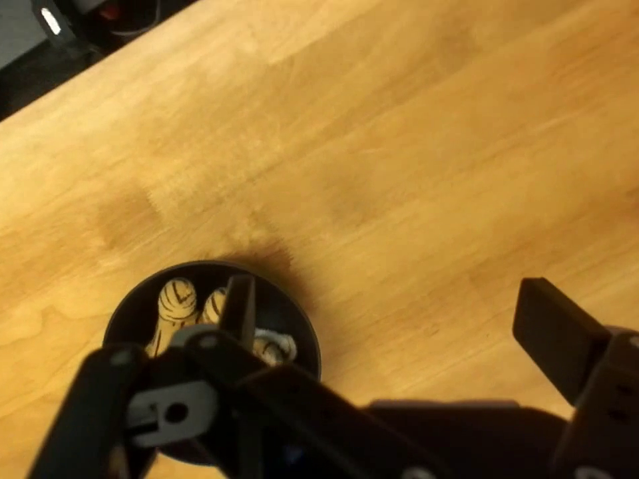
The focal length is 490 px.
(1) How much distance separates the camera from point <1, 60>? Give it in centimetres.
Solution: 40.2 cm.
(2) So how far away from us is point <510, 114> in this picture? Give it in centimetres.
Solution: 41.5 cm.
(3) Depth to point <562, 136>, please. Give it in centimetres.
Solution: 41.9 cm.
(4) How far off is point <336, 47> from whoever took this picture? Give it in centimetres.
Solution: 40.3 cm.
